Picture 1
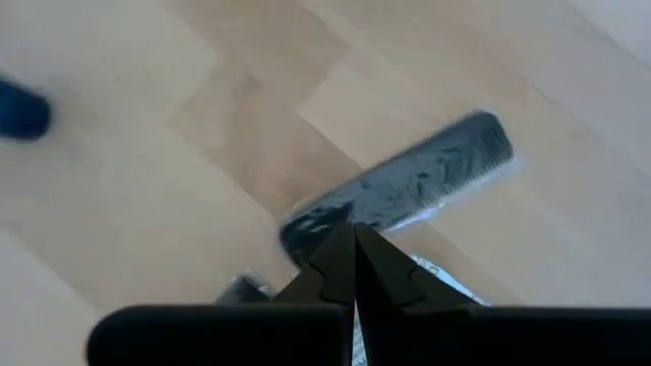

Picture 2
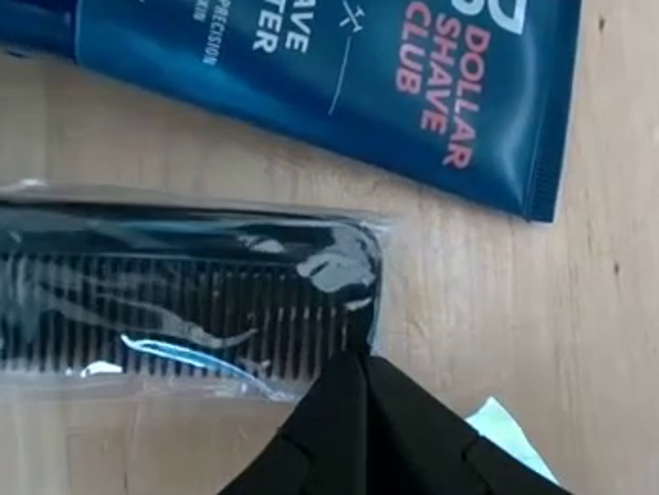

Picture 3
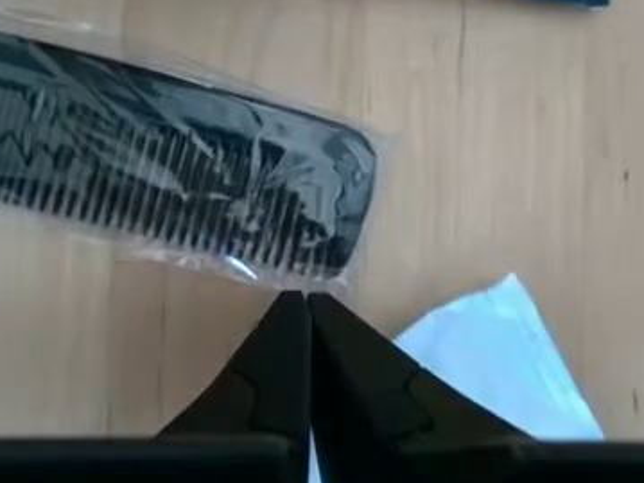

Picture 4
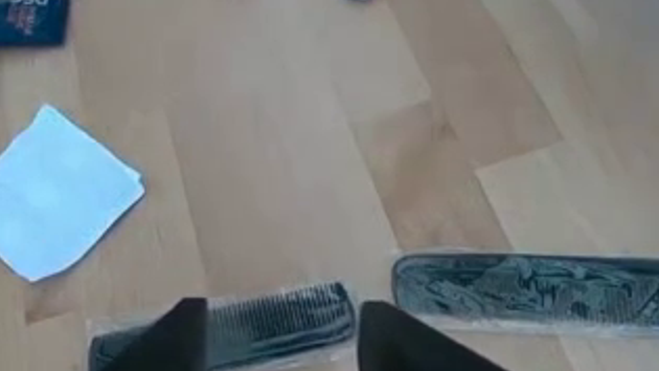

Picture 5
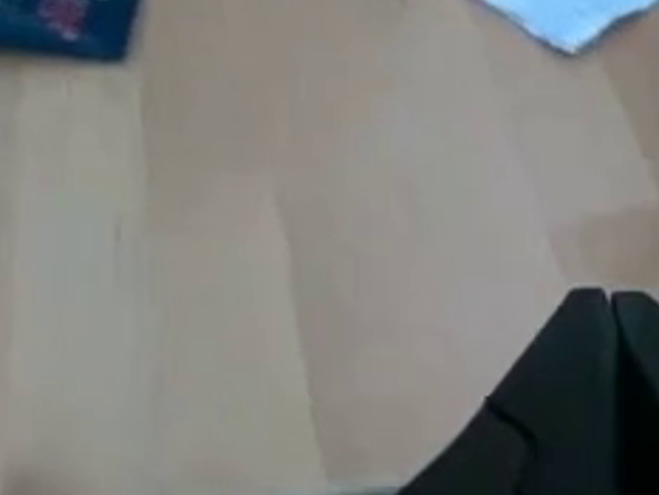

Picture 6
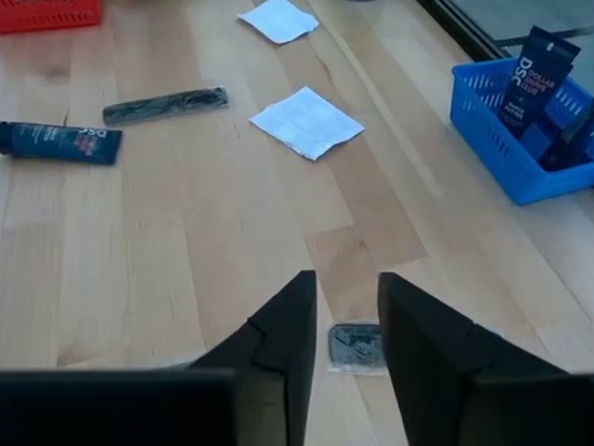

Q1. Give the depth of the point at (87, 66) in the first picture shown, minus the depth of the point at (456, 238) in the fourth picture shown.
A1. -15.6 cm.

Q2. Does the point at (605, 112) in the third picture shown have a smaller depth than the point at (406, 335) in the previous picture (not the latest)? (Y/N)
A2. Y.

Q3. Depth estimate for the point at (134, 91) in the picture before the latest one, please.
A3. ~39.3 cm.

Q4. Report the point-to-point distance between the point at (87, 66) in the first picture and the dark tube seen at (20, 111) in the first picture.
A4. ~3.8 cm.

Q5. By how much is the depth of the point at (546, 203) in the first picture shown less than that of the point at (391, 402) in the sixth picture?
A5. 9.3 cm.

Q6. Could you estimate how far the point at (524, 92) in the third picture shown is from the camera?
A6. ~12.4 cm.

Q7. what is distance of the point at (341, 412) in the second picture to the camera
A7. ~8.0 cm.

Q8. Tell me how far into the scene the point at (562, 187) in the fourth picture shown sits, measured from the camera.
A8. ~34.0 cm.

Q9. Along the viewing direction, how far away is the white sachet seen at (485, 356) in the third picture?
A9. ~12.1 cm.

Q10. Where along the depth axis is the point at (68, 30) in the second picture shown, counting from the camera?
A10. ~10.1 cm.

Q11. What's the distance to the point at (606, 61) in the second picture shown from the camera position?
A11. ~11.7 cm.

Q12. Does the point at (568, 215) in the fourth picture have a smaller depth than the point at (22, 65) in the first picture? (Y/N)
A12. N.

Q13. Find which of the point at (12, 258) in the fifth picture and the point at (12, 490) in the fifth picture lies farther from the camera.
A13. The point at (12, 258) in the fifth picture.

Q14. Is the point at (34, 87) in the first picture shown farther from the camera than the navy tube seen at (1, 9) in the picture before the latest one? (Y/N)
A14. N.

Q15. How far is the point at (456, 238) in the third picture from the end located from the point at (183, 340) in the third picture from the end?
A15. ~25.8 cm.

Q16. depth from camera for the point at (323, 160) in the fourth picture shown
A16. ~35.7 cm.

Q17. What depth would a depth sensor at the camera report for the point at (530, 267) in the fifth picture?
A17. ~32.3 cm.

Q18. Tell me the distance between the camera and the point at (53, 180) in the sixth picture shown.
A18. ~36.6 cm.

